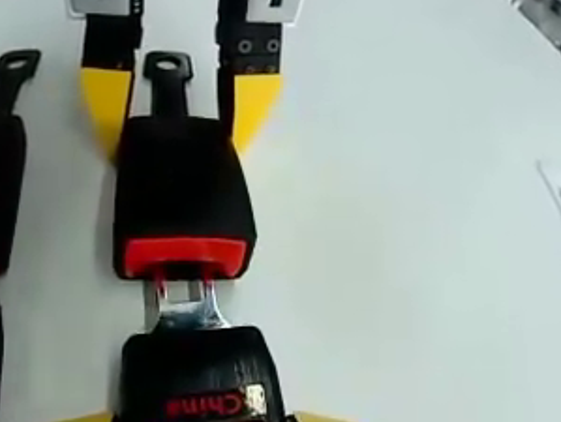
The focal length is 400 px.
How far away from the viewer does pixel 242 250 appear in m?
0.143

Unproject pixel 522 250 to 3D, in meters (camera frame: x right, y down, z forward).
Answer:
(0.180, 0.023, 0.253)

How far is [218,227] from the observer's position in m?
0.138

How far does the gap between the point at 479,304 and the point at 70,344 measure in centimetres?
20.9

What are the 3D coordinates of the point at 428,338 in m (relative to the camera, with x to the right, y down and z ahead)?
(0.075, 0.059, 0.179)

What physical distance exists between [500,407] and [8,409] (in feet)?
0.748

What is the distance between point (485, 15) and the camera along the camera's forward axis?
21.77 inches

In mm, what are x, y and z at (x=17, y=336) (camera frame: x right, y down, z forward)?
(-94, 45, 116)

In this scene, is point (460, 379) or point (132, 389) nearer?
point (132, 389)

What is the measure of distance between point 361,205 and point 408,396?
101mm

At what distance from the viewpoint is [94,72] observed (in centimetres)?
14.0

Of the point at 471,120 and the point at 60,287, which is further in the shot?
the point at 471,120

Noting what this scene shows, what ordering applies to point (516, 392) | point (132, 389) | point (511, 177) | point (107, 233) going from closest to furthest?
point (132, 389) → point (107, 233) → point (516, 392) → point (511, 177)

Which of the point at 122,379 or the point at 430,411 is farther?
the point at 430,411

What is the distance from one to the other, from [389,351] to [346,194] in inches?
3.39

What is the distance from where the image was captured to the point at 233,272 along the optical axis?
14.9cm

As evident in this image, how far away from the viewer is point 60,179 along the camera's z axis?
161 millimetres

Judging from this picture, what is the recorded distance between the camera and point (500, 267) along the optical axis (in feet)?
0.761

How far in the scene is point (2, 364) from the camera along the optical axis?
106 mm

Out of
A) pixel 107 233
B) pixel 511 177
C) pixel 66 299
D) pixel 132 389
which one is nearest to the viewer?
pixel 132 389

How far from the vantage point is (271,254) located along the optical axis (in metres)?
0.176

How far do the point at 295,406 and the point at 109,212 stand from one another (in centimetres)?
11.1

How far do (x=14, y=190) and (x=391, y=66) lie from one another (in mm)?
290
